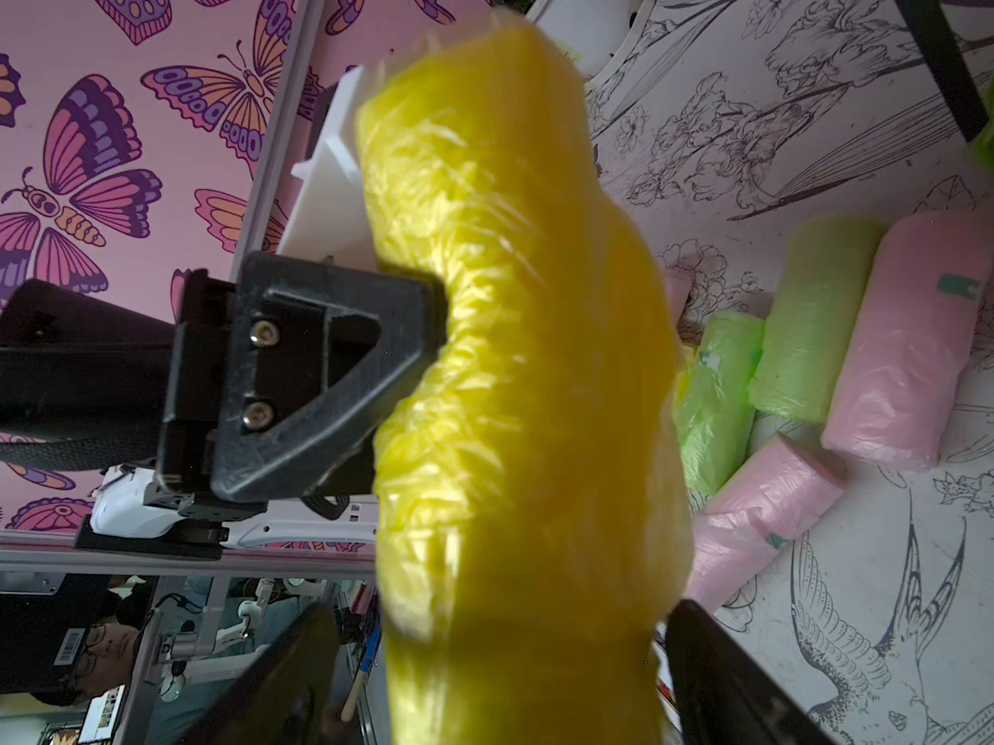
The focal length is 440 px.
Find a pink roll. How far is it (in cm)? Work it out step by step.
Position in the image: (907, 356)
Edges: (875, 462), (951, 210)
Apparent size = sqrt((951 - 875)**2 + (462 - 210)**2) = 263 px
Actual size ~ 14.0 cm
Distance = focal length * actual size / apparent size = 440 * 14.0 / 263 = 23.4 cm
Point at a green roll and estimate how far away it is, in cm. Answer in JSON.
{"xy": [808, 326], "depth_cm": 29.4}
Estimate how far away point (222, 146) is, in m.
0.605
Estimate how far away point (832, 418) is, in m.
0.272
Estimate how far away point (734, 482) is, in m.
0.315
